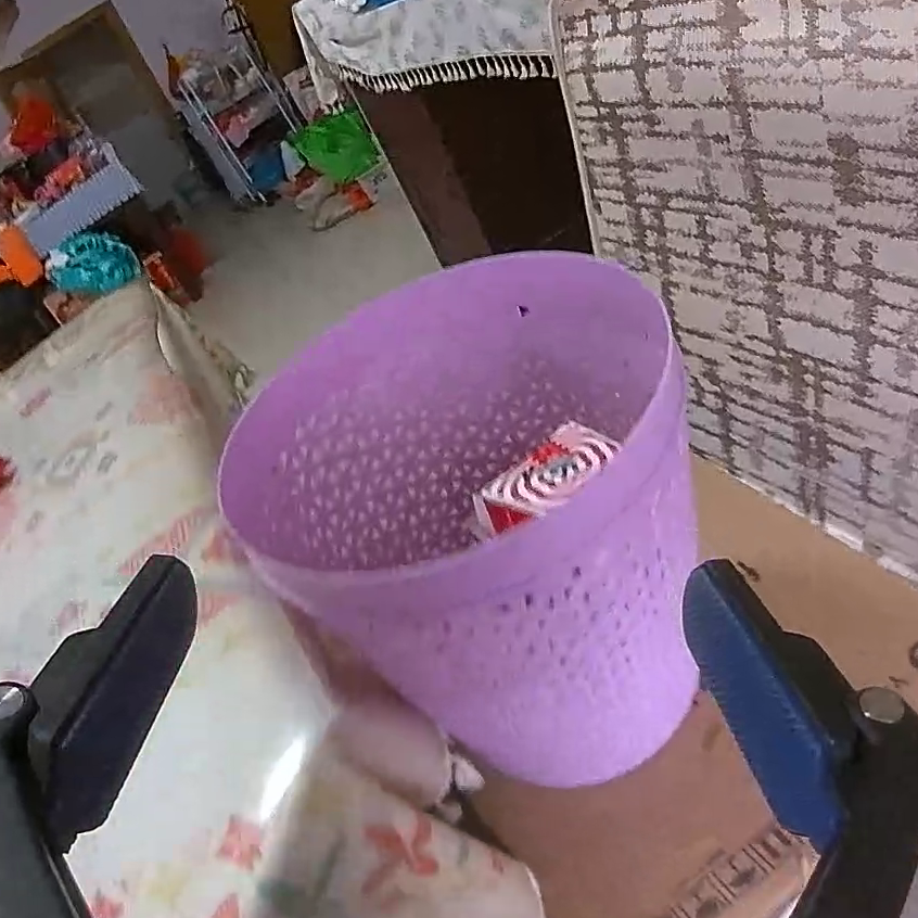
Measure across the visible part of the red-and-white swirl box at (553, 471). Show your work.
Real size ≈ 8.5 cm
Opposite edges: (477, 530), (601, 434)
Apparent size = sqrt((601 - 477)^2 + (530 - 434)^2) = 157 px
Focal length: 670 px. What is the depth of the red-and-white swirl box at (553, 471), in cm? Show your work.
Depth = focal length * real size / apparent size = 670 * 8.5 / 157 = 36.3 cm
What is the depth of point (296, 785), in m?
0.179
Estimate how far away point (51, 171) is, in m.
2.870
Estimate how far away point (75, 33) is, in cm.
393.7
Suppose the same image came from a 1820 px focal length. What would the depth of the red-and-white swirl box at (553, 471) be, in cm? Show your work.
Depth = focal length * real size / apparent size = 1820 * 8.5 / 157 = 98.5 cm
